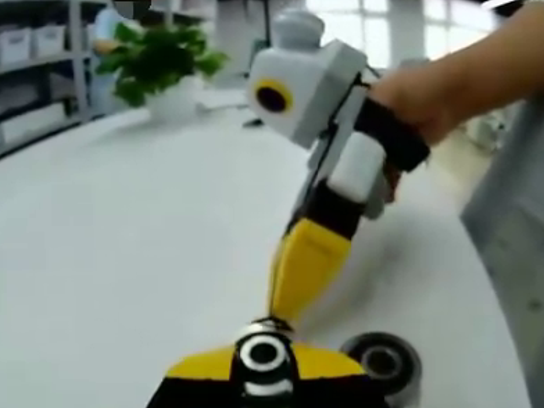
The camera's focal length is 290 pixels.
Q1. Please compute the straight-line distance between the point at (47, 342) and the point at (208, 174).
Options: 288 mm | 471 mm
A1. 288 mm

Q2. The point at (457, 250) from the point at (410, 225), distance?
Options: 53 mm | 86 mm | 32 mm
A2. 53 mm

Q3. How much distance lies between the point at (151, 335) and the point at (415, 375), point to point?
Options: 46 mm | 81 mm | 251 mm | 142 mm
A3. 142 mm

Q4. From the camera, how far is the point at (208, 174)?
Options: 264 mm | 385 mm
A4. 385 mm

Q5. Is the point at (151, 335) or the point at (40, 21) the nearer one?
Options: the point at (40, 21) | the point at (151, 335)
A5. the point at (151, 335)

Q6. The point at (410, 225) — depth?
Options: 372 mm | 253 mm
A6. 253 mm

